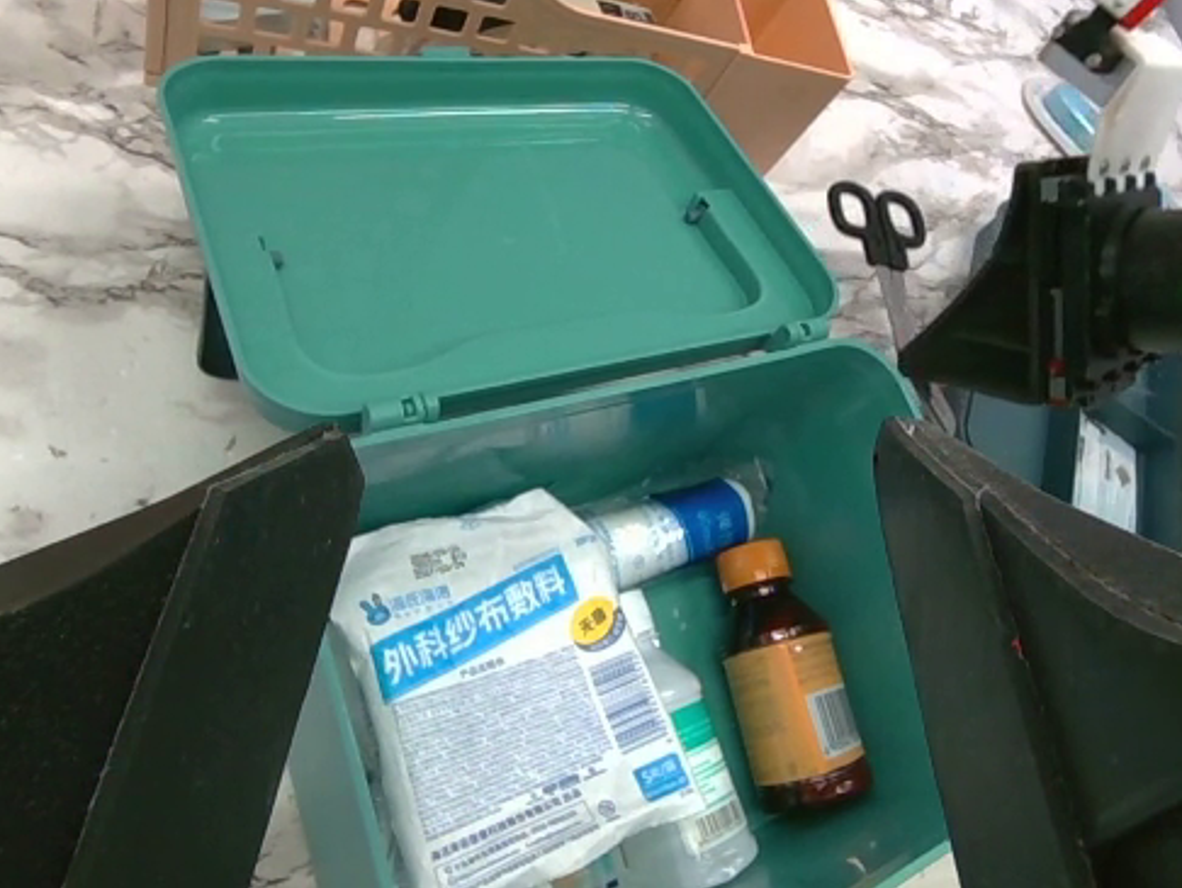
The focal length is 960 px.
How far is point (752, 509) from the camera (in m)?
0.402
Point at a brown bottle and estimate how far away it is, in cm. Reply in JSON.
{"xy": [784, 675], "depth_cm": 35.8}
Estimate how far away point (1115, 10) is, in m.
0.350
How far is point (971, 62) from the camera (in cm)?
71.8
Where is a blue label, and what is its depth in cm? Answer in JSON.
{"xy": [465, 631], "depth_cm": 28.5}
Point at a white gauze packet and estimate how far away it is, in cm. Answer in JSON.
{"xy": [531, 752], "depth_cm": 27.4}
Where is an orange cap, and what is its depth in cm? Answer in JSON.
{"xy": [752, 563], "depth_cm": 38.4}
